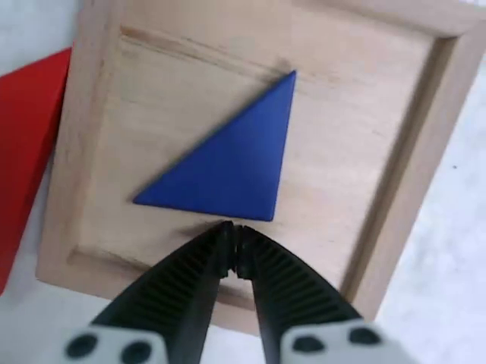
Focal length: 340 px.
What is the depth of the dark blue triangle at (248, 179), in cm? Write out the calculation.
Physical span ≈ 3.2 cm
Edges: (212, 134), (274, 211)
Apparent span = √((274 - 212)² + (211 - 134)²) = 99 px
Distance = focal length · physical span / apparent span = 340 · 3.2 / 99 = 11.0 cm
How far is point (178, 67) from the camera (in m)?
0.10
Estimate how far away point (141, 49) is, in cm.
10.4
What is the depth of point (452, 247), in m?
0.12
